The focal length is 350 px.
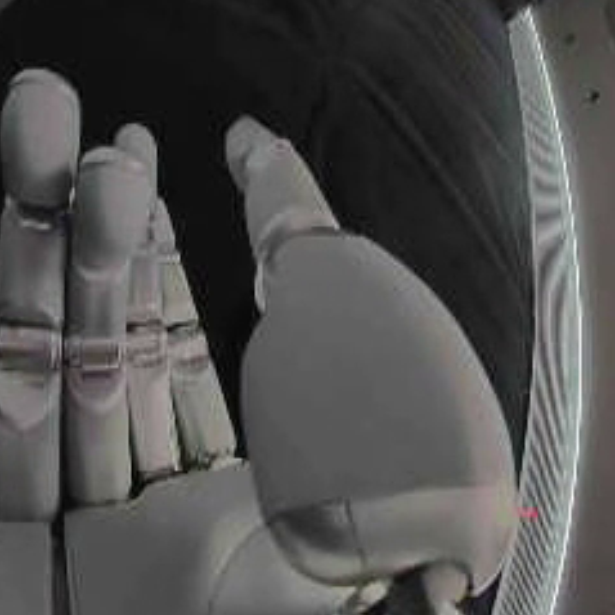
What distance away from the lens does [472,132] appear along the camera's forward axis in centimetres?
141.7

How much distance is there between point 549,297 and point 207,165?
1.79 m

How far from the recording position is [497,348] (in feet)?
4.28

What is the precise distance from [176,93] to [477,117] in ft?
4.88

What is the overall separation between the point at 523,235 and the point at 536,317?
1.146 feet

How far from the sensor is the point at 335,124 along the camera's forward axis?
836 millimetres

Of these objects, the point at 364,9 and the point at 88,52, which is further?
the point at 364,9

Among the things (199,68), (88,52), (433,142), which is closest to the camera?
(88,52)

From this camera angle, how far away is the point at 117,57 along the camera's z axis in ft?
1.56

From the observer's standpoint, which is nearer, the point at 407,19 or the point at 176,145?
the point at 176,145

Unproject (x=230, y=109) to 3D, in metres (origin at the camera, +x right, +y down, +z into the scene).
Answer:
(-0.147, -0.319, 0.632)

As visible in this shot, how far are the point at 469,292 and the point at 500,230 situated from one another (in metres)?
0.47

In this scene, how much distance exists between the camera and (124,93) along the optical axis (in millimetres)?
488

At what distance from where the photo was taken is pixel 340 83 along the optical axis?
868 millimetres

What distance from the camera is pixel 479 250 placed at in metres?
1.29

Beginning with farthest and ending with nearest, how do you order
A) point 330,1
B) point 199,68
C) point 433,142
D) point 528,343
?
point 528,343 > point 433,142 > point 330,1 > point 199,68

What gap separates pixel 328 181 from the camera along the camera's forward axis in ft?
2.61

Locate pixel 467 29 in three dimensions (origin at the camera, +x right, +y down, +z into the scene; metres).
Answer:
(0.985, -1.237, 1.657)

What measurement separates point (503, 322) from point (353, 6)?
1.13 metres

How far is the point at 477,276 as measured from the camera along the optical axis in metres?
1.25

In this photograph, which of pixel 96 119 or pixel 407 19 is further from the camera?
pixel 407 19

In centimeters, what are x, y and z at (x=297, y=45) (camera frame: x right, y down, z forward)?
(-0.8, -53.1, 77.6)

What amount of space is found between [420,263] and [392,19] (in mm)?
762
